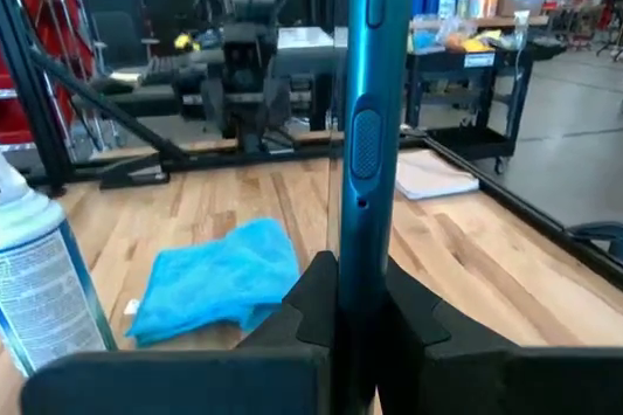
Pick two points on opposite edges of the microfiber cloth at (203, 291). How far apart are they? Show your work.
Physical span ~ 17.5 cm
Edges: (137, 314), (296, 260)
Span in the image = sqrt((296 - 137)**2 + (314 - 260)**2) = 168 px
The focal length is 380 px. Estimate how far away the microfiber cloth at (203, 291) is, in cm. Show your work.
Depth = focal length * physical span / span in the image = 380 * 17.5 / 168 = 39.6 cm
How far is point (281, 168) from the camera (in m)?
0.78
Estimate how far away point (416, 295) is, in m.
0.08
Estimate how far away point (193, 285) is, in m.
0.41
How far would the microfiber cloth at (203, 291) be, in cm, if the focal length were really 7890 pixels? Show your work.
Depth = focal length * physical span / span in the image = 7890 * 17.5 / 168 = 821.9 cm
